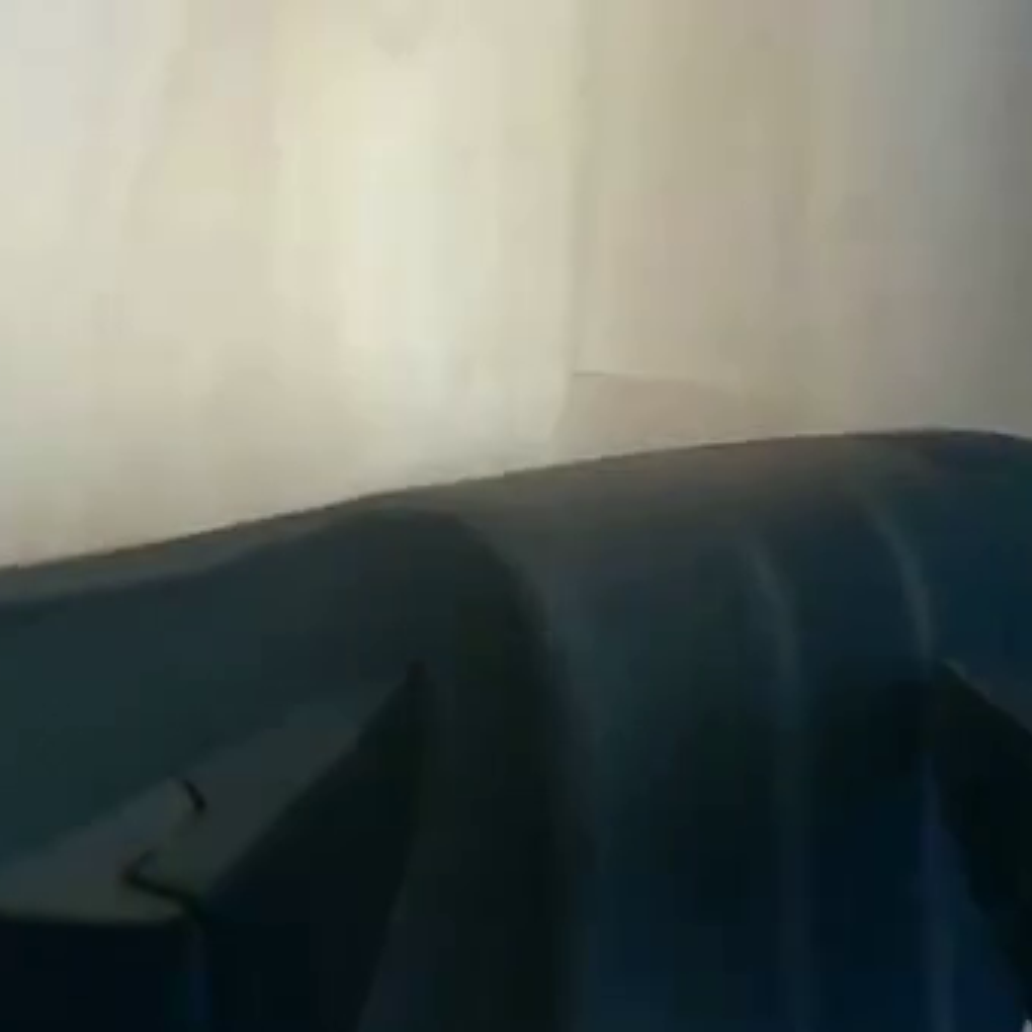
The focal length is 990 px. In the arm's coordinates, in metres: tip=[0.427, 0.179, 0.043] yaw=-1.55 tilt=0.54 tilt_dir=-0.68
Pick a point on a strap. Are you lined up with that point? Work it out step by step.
Strap: pixel (784, 578)
Spot straight below the gripper: (693, 709)
Gap right in the image ≈ 0.008 m
Gap up in the image ≈ 0.014 m
Image right, in the arm's axes = (cos(yaw), sin(yaw)) = (cos(-1.55), sin(-1.55)) = (0.021, -1.000)
Image up, in the arm's axes = (-sin(yaw), cos(yaw)) = (1.000, 0.021)
Move = gap right · image right + gap up · image up = 0.008 · (0.021, -1.000) + 0.014 · (1.000, 0.021) = (0.014, -0.008) m
Goal = tip + move = (0.427, 0.179) + (0.014, -0.008) = (0.441, 0.171) m
Distance to move = √(0.014² + (-0.008)²) = 0.016 m
Lined up (within 0.02 m)? 0.016 < 0.02, so yes
